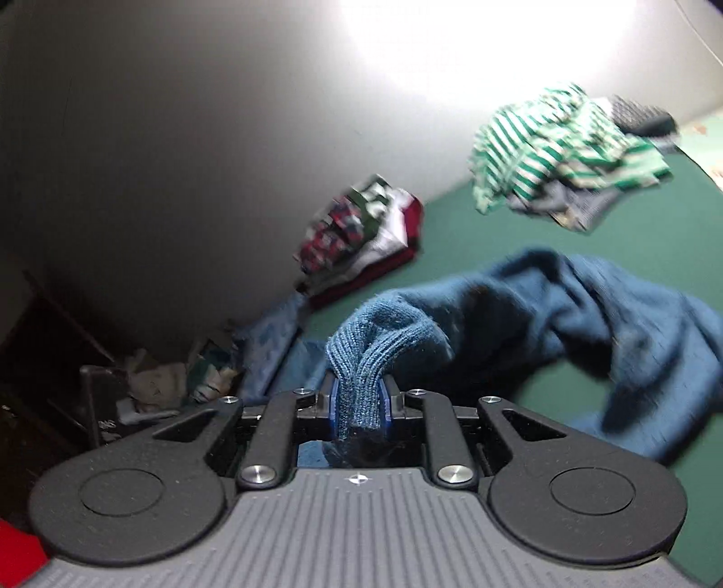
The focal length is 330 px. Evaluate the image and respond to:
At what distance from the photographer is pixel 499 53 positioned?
469mm

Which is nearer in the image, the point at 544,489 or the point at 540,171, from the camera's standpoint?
the point at 544,489

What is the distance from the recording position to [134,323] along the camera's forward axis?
1.51 m

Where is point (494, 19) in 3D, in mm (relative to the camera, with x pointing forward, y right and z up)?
(423, 247, 499)

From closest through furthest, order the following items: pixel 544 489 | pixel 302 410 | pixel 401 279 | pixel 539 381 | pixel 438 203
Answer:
pixel 544 489
pixel 302 410
pixel 539 381
pixel 401 279
pixel 438 203

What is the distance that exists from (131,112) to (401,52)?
766 mm

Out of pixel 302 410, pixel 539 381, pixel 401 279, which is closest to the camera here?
pixel 302 410

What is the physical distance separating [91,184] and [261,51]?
0.87 meters

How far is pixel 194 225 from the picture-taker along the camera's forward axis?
0.95m

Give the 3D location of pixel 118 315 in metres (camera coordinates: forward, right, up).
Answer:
(1.516, -1.344, -0.133)

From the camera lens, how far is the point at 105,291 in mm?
1398

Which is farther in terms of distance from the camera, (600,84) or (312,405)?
(600,84)

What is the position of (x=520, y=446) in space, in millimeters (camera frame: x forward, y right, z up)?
(61, 35, -33)

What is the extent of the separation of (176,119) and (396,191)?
2.030ft

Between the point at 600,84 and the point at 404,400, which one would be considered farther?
the point at 600,84

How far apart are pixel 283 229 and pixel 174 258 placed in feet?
1.63

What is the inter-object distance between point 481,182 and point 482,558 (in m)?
0.61

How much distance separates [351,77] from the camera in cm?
57.8

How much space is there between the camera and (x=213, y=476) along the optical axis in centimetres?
5.1

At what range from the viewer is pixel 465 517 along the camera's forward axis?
1.74 inches

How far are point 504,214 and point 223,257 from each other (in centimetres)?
85.5

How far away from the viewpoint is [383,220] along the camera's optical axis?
61.1 centimetres

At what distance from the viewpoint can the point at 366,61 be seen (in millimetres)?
549
